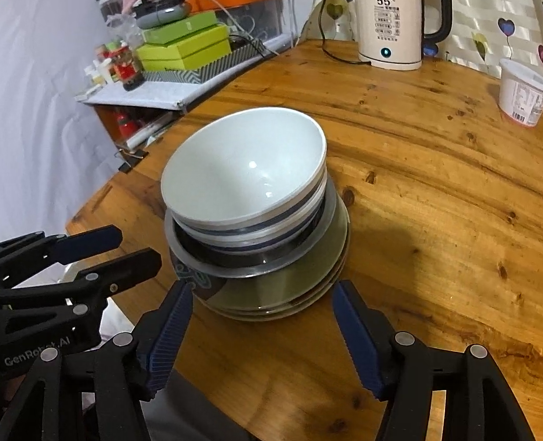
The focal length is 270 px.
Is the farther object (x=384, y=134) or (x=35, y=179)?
(x=35, y=179)

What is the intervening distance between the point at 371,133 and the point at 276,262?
0.247 metres

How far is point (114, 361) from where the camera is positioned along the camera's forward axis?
0.062 metres

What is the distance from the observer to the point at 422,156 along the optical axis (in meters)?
0.280

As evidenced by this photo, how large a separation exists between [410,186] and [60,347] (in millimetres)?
308

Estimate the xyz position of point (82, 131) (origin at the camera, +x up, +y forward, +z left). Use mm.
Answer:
(376, 897, 802)

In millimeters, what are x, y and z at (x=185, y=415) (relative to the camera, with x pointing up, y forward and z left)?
(-234, 249, 100)

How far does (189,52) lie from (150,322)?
614 mm

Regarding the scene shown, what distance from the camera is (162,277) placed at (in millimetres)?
242

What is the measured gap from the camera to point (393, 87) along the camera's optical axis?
39.5 centimetres

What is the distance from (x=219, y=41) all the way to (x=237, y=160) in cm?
52.5

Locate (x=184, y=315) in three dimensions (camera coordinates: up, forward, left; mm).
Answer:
(-40, 104, 36)

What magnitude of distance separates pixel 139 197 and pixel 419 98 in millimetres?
456

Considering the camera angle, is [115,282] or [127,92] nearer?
[115,282]

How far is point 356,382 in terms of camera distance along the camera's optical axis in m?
0.159

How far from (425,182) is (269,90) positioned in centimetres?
31.8

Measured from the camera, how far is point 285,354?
183 millimetres

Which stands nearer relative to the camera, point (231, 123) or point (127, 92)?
point (231, 123)

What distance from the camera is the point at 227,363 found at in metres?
0.184

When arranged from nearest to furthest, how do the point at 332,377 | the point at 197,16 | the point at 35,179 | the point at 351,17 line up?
the point at 332,377
the point at 197,16
the point at 351,17
the point at 35,179

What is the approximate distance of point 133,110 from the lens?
3.125ft

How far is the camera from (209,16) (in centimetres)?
50.2

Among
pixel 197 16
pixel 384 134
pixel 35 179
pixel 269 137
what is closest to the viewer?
pixel 269 137
